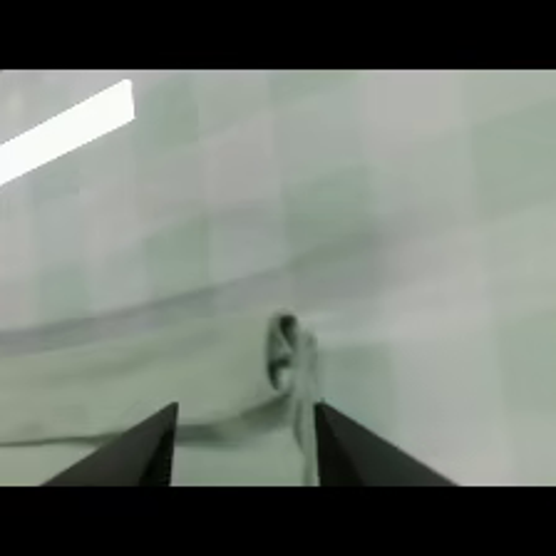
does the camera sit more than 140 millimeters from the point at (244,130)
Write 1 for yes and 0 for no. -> 1
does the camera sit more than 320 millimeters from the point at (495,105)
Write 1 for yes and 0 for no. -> 0
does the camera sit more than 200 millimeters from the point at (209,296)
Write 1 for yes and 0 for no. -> 1
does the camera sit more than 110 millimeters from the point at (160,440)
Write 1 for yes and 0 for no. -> 1
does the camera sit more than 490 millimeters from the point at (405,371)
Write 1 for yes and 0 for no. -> 0
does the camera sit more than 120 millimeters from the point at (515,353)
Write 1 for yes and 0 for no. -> 1
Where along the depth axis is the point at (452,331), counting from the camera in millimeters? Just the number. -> 218
